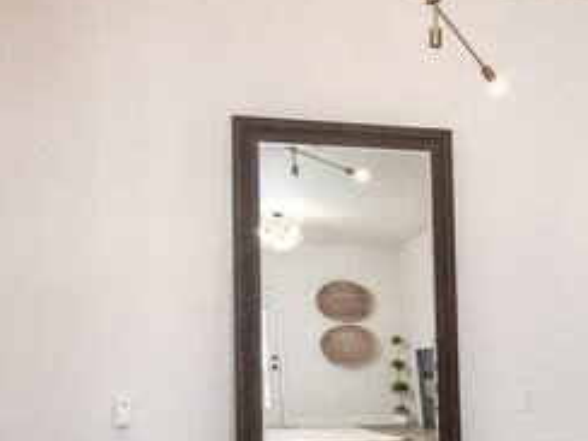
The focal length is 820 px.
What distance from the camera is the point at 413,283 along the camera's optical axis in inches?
167

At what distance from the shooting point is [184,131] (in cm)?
415

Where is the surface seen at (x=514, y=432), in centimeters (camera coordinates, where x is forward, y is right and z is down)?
(442, 123, 119)

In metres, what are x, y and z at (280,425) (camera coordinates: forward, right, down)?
(4.03, -0.05, 1.00)

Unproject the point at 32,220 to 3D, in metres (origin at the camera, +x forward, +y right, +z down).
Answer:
(4.00, -1.13, 0.01)

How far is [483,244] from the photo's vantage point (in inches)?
175

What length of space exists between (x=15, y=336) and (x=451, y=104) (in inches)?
95.1

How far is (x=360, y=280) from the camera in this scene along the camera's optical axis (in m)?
4.21

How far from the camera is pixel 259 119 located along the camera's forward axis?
415cm

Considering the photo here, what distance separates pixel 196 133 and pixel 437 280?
1.41m

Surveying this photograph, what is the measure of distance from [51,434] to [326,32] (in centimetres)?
233

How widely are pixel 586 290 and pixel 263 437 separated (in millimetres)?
2020

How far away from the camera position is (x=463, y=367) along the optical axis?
4372 millimetres

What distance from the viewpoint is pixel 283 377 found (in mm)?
4071

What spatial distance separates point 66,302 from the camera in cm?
400

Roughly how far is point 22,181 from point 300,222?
4.06 ft

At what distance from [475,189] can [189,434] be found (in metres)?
1.95

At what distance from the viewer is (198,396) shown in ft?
13.4
